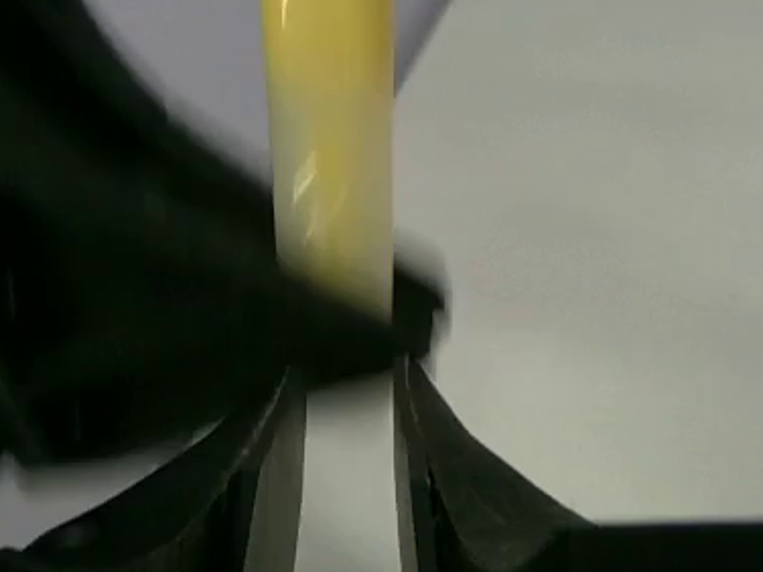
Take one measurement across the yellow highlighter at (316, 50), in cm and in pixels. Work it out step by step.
True span ≈ 2.3 cm
Opposite edges: (264, 52), (392, 49)
Apparent span = √((392 − 264)² + (52 − 49)²) = 128 px
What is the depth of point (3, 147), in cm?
14.0
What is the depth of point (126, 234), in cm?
14.7
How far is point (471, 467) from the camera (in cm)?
9.5
